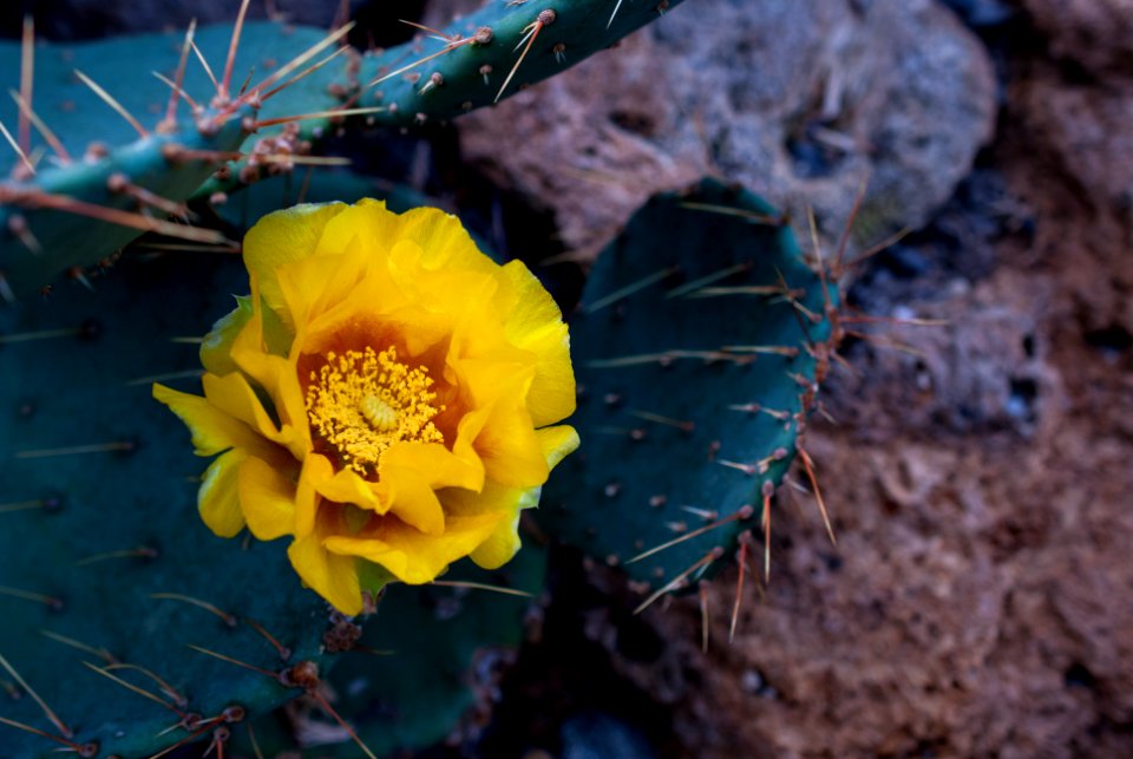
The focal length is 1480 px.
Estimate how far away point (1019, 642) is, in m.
0.42
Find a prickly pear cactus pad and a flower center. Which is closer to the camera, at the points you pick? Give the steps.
Prickly pear cactus pad: pixel (687, 383), depth ≈ 36.8 cm
Flower center: pixel (371, 405), depth ≈ 28.7 cm
Compare the depths: 28.7 < 36.8
Answer: flower center
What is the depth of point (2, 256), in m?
0.24
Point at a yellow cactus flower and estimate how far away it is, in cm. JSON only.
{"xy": [380, 396], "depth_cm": 29.1}
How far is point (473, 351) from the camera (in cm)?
27.7
